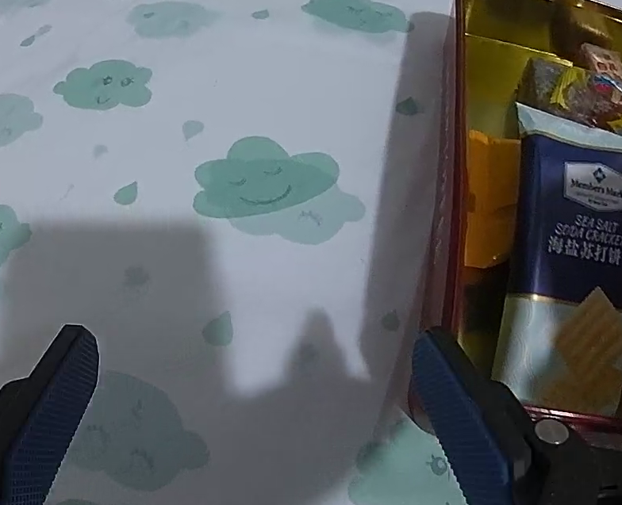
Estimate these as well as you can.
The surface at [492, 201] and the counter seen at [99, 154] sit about 7.5 in from each other.
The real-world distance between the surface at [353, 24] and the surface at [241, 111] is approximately 4.0 in.
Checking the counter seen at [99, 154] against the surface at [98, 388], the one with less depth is the surface at [98, 388].
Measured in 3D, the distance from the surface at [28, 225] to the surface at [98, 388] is 3.6 in.
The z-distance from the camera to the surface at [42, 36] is 11.2 in.
